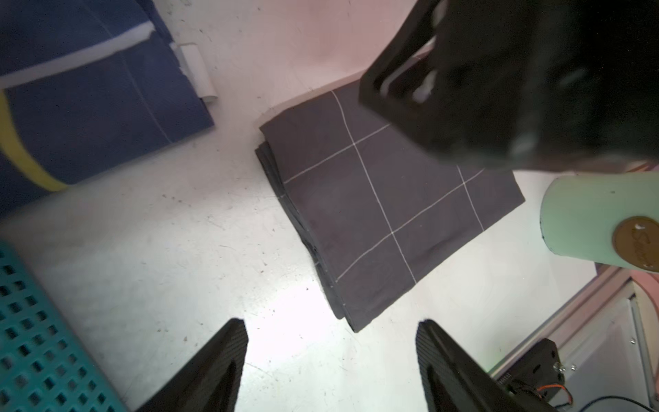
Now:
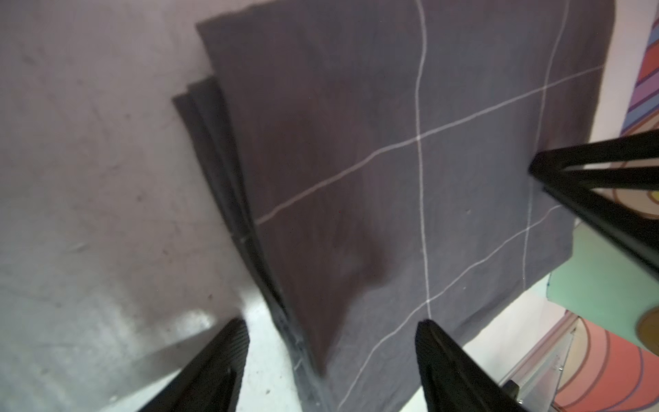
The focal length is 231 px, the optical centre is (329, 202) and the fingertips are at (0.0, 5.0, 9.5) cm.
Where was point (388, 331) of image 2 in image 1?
[367, 248]
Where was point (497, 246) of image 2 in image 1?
[440, 197]
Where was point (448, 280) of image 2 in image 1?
[404, 220]
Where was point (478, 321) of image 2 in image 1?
[442, 249]
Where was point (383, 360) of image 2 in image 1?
[369, 268]
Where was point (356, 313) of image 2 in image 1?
[341, 232]
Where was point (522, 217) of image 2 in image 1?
[455, 176]
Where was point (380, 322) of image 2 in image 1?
[359, 241]
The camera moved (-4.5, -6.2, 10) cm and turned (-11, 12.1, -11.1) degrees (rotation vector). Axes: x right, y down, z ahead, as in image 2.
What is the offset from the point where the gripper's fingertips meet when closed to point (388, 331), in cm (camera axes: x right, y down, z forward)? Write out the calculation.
In image 1: (367, 248)
Lens distortion: small
Without the rotation = (367, 248) rotated by (11, -12.1, 11.1) degrees = (313, 205)
Shift in y = 205 − 331 = -126 px
Pixels from centre = 205 − 202 = 3 px
Depth = (focal length × move down − pixels from centre × move ahead) ÷ shift = (231 × (-6.2) − 3 × 10) ÷ (-126) = (-1432.2 − 30) ÷ (-126) = -1462.2 ÷ (-126) = 11.6 cm
Right of the camera ≈ 2.9 cm
Down from the camera ≈ 6.1 cm
Offset = (right, down, depth) − fingertips = (2.9, 6.1, 11.6) − (0.0, 5.0, 9.5) = (2.9, 1.1, 2.1) cm
Would closing now pinch that exact spot? no
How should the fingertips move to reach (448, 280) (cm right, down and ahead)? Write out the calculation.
In image 1: (404, 220)
Lens distortion: small
Without the rotation = (404, 220) rotated by (11, -12.1, 11.1) degrees = (353, 185)
Shift in x = 353 − 448 = -95 px
Pixels from centre = 353 − 329 = 24 px
Depth = (focal length × move right − pixels from centre × move ahead) ÷ shift = (231 × (-4.5) − 24 × 10) ÷ (-95) = (-1039.5 − 240) ÷ (-95) = -1279.5 ÷ (-95) = 13.5 cm
Right of the camera ≈ 6.9 cm
Down from the camera ≈ 4.3 cm
Offset = (right, down, depth) − fingertips = (6.9, 4.3, 13.5) − (0.0, 5.0, 9.5) = (6.9, -0.7, 4.0) cm
Would closing now pinch that exact spot? no
